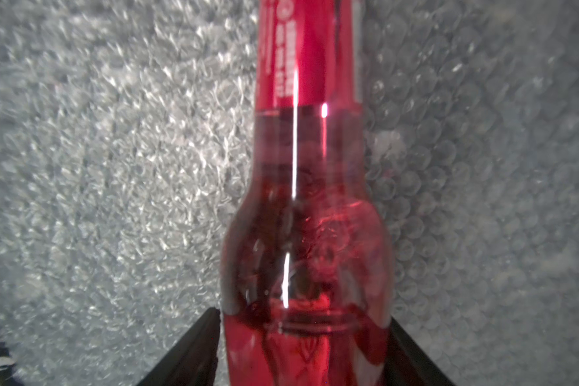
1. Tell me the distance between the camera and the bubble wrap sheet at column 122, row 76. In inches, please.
3.4
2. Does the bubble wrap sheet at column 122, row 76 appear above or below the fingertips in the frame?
above
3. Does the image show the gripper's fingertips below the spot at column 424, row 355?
no
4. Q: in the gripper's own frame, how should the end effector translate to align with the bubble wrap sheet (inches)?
left 2.7; up 3.4
